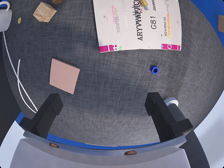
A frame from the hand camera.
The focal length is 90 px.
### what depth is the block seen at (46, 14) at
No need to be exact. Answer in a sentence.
The block seen at (46, 14) appears at a camera distance of 10cm.

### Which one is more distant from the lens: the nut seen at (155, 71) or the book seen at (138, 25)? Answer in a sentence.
For the nut seen at (155, 71) versus the book seen at (138, 25), the deeper object is the nut.

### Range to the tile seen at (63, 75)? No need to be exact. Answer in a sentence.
The camera sees the tile seen at (63, 75) at a depth of 20cm.

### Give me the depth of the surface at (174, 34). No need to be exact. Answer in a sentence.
In this image, the depth of the surface at (174, 34) is roughly 15cm.

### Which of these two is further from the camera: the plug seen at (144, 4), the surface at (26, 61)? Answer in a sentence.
From the camera's viewpoint, the farther of the plug seen at (144, 4) and the surface at (26, 61) is the surface at (26, 61).

